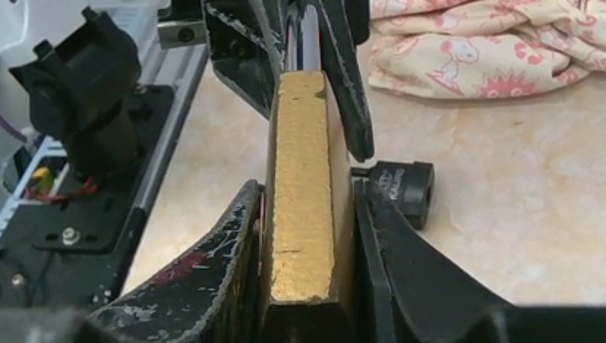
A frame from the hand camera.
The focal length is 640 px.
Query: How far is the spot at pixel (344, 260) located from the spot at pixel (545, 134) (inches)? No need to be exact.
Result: approx. 20 inches
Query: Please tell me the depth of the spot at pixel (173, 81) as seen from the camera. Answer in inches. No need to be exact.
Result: approx. 26 inches
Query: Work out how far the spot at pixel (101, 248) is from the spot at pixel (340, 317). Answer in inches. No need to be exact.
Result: approx. 19 inches
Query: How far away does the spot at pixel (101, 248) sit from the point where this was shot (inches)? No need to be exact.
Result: approx. 21 inches
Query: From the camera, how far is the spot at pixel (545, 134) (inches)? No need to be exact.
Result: approx. 22 inches
